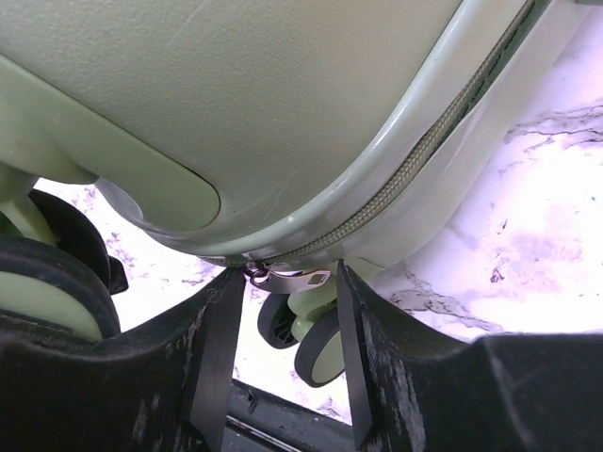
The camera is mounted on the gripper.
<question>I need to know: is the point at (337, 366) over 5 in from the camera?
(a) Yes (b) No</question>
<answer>a</answer>
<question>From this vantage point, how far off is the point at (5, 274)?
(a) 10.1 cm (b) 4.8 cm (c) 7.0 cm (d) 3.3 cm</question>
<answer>c</answer>
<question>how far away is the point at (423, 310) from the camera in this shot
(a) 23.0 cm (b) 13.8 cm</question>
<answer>a</answer>
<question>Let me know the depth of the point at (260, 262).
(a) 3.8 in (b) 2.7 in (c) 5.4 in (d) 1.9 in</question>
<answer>c</answer>
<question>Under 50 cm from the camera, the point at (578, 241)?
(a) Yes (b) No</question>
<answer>a</answer>
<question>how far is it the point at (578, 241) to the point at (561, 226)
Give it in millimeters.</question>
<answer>11 mm</answer>
